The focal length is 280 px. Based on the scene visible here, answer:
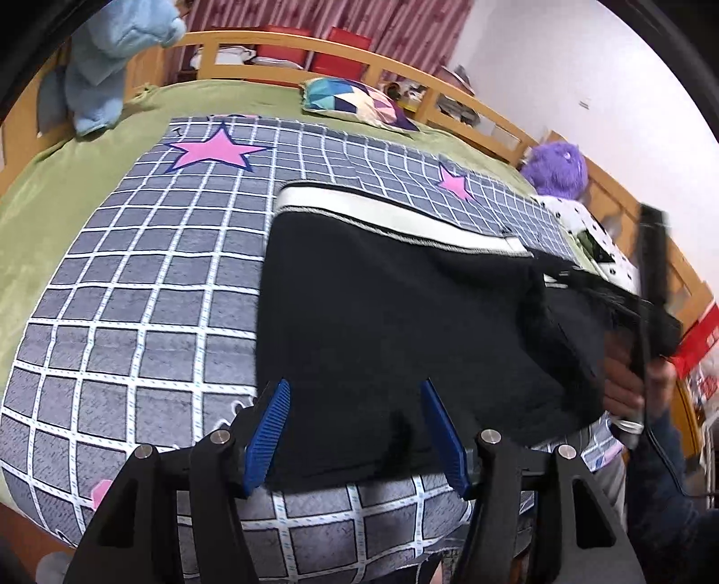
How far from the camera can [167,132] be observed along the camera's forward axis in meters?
0.331

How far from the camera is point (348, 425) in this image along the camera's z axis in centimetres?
14.4

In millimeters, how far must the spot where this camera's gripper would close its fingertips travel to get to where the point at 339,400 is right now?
27

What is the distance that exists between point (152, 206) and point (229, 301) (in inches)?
6.58

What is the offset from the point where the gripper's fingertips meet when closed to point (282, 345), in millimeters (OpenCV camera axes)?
(-44, -15, 32)

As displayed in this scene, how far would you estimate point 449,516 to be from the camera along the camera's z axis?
0.467 feet

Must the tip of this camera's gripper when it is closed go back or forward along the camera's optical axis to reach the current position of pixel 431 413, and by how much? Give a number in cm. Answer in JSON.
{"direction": "back", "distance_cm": 3.1}

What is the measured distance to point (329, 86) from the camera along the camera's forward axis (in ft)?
2.068

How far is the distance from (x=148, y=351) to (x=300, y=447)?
0.110 meters

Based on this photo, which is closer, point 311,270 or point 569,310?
point 311,270

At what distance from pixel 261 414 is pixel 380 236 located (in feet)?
0.612

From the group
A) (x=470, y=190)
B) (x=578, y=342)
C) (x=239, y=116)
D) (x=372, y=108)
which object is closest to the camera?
(x=578, y=342)

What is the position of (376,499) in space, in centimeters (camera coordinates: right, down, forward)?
(1.2, 11.0, 13.5)

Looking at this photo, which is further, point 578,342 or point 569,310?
point 569,310

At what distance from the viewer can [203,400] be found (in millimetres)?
134

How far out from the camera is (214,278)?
0.622 feet

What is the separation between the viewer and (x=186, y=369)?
141mm

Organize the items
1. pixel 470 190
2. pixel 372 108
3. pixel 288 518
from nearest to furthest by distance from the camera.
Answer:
pixel 288 518 → pixel 470 190 → pixel 372 108

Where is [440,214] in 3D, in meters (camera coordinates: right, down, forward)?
(0.134, -0.156, 0.406)

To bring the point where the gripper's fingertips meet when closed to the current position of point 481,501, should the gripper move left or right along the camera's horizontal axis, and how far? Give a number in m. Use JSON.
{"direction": "right", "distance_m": 0.031}

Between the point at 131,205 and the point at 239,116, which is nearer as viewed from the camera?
the point at 131,205

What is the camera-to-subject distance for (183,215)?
0.224m

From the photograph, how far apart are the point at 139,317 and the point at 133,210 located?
0.505 ft

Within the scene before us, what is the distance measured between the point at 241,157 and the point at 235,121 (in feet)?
0.476

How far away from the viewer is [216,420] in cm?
13.1

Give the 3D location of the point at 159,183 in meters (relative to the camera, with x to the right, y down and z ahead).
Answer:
(-0.236, -0.155, 0.245)

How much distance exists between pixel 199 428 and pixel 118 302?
113 millimetres
